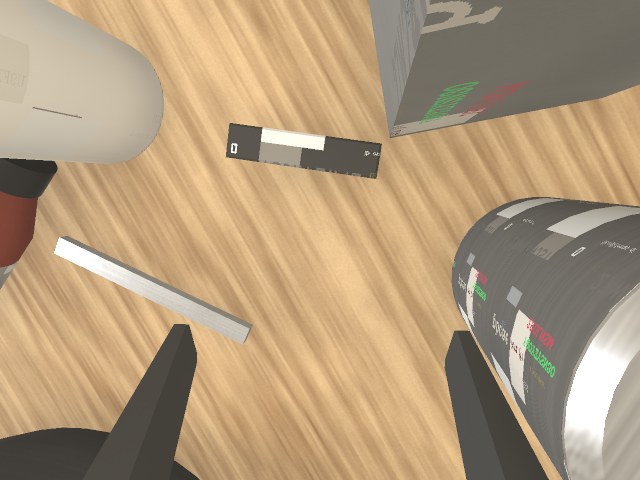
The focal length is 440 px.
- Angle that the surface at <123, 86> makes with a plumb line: 0 degrees
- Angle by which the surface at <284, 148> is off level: 0 degrees
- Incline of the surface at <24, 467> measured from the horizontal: 78 degrees
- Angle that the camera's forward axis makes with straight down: 11 degrees
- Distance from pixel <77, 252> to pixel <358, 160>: 5.4 inches
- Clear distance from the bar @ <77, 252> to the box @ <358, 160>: 2.7 inches
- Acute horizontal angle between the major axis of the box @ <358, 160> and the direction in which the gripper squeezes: 7 degrees
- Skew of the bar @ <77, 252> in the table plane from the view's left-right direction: 24 degrees
